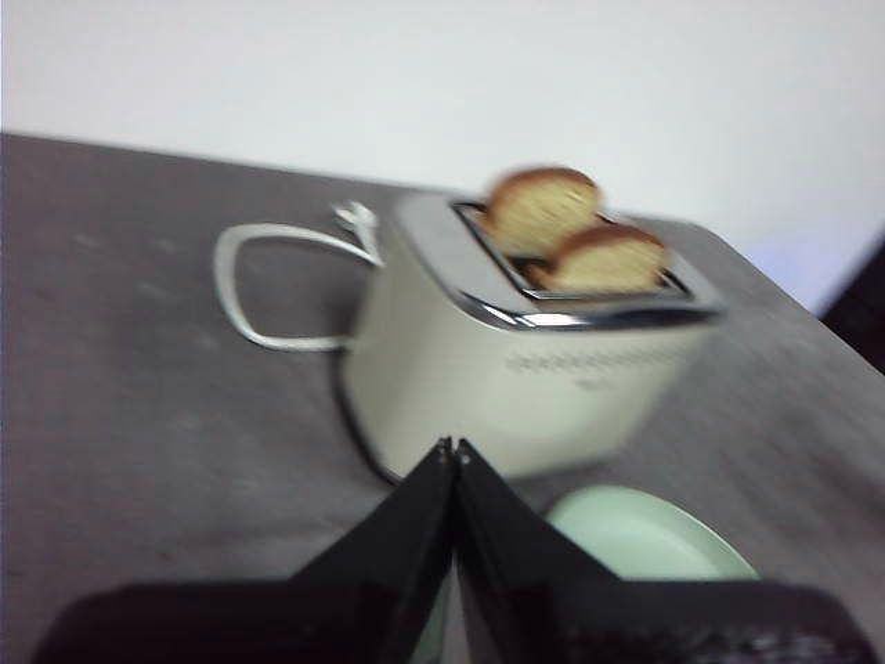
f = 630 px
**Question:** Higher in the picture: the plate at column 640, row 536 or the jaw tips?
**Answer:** the jaw tips

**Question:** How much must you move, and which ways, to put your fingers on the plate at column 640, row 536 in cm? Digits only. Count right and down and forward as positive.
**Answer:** +15.0, +25.6, +30.0

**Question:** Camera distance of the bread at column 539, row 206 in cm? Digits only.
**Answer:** 45.2

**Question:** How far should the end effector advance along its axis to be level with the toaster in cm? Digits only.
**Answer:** 25.5

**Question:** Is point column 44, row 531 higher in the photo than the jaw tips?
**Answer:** no

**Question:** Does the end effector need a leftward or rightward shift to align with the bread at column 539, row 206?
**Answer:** right

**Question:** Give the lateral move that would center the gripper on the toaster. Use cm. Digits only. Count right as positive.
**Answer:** +6.0

